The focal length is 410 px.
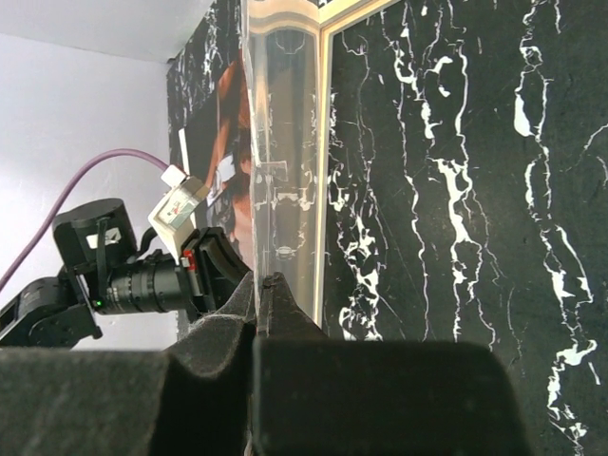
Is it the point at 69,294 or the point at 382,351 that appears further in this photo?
the point at 69,294

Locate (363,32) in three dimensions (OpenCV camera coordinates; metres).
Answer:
(0.053, -0.174, 0.371)

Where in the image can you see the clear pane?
[285, 142]

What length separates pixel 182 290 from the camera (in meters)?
0.39

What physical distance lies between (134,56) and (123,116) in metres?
0.14

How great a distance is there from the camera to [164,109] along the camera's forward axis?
0.92 metres

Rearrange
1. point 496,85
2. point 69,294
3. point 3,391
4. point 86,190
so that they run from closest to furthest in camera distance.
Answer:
1. point 3,391
2. point 496,85
3. point 69,294
4. point 86,190

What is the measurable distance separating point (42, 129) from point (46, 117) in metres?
0.03

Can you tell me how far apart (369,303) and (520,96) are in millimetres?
199

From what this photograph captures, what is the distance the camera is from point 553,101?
0.24m

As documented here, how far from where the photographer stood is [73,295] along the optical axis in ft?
1.30

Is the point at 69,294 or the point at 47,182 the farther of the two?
the point at 47,182

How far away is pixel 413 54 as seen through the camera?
0.32 meters

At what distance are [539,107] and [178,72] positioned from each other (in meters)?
0.76

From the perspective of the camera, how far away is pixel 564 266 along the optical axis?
234mm

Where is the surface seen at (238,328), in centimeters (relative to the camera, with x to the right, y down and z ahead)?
(-1.4, 2.2, 9.0)

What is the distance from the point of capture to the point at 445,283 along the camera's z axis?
30.1 cm

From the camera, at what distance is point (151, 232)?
40.2cm
